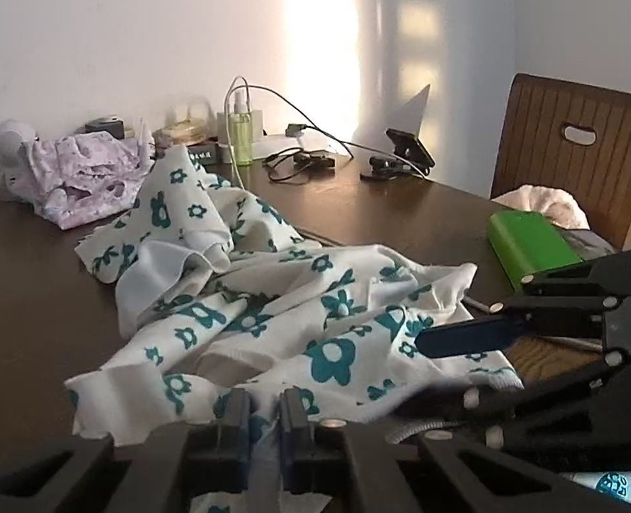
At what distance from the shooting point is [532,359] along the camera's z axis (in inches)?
11.21

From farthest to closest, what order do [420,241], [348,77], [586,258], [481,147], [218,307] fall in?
[481,147] → [348,77] → [420,241] → [586,258] → [218,307]

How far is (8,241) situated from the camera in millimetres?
495

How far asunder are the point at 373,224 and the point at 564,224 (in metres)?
0.39

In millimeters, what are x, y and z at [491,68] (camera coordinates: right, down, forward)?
(507, -532, 1243)

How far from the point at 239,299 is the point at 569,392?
0.20 metres

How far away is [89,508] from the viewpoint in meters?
0.07

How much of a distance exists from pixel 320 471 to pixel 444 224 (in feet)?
1.52

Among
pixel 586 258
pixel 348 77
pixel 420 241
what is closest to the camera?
pixel 586 258

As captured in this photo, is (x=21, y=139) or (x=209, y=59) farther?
(x=209, y=59)

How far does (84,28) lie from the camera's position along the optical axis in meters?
0.71

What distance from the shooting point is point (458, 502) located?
0.07 m

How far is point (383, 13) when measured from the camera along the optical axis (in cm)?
101.2

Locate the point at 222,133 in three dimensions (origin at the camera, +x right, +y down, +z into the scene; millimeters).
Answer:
(-164, -222, 840)

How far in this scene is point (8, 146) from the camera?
65.3 cm

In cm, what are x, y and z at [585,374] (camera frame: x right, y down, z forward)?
(10.2, 4.2, 15.8)

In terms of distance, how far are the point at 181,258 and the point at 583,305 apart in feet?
0.76

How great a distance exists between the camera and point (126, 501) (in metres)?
0.06

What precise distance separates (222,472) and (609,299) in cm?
18.4

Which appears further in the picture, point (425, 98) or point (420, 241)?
point (425, 98)

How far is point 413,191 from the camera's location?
0.66 m

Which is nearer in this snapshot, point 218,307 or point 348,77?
point 218,307

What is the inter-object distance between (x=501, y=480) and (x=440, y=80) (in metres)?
1.22
